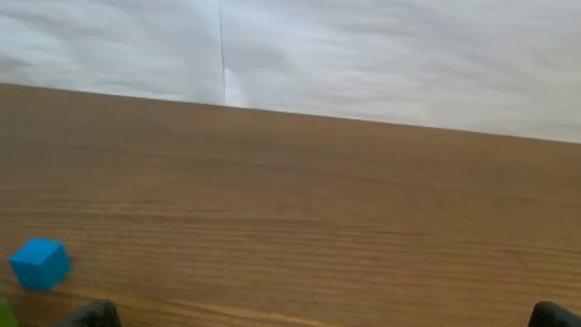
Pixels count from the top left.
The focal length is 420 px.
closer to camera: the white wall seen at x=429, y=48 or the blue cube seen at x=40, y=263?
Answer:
That's the blue cube.
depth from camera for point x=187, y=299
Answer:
0.322 m from the camera.
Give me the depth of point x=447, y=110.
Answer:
Roughly 0.599 m from the viewpoint.
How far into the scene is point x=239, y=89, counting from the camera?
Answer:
Somewhere near 0.652 m.
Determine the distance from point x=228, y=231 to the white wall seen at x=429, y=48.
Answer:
Around 0.369 m.
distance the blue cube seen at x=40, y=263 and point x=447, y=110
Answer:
Around 0.521 m, point to point.
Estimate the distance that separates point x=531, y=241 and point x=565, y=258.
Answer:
Just about 0.032 m.
